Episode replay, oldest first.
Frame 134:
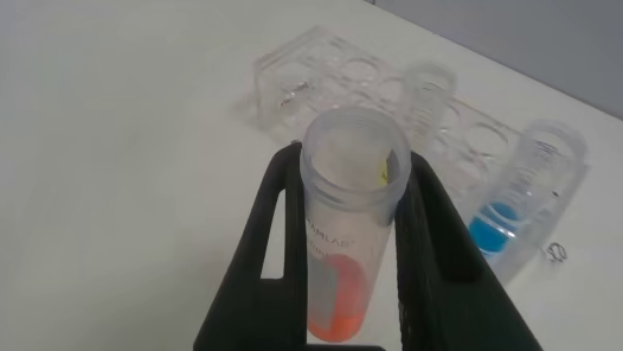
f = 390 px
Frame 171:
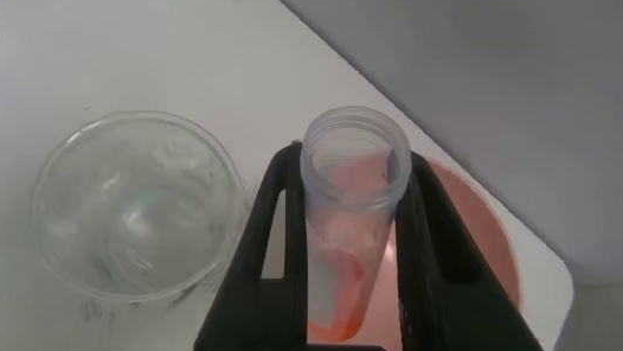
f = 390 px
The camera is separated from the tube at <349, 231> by 111 millimeters.
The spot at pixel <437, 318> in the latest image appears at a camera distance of 71 millimeters.
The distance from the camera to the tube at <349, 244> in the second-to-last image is 117 millimeters.
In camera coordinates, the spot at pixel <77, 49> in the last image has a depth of 272 millimeters.
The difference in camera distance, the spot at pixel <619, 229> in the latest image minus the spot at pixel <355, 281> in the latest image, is 153 millimeters.
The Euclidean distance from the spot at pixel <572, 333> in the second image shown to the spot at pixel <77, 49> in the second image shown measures 459 millimeters.
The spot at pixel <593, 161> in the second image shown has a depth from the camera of 255 millimeters.
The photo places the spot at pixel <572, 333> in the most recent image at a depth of 330 millimeters.
